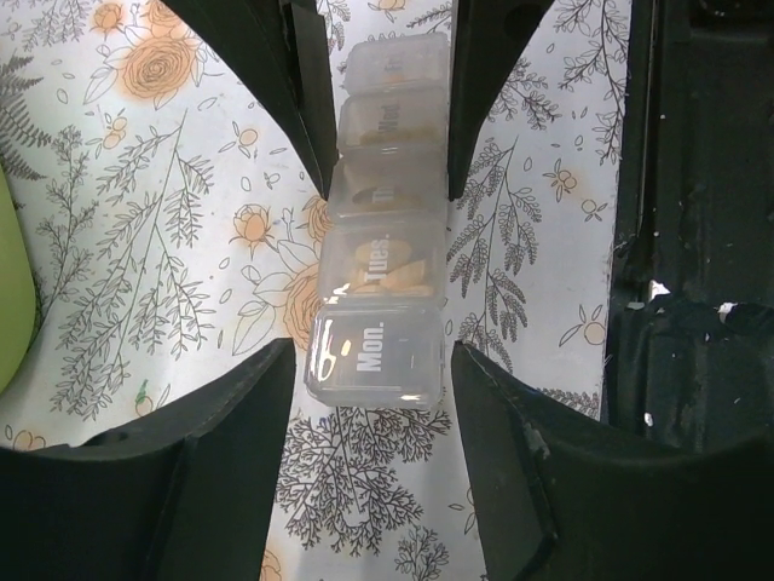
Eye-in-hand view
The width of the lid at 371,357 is 1.2 inches.
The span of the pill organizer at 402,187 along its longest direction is 1.6 inches.
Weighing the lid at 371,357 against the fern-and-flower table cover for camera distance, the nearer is the lid.
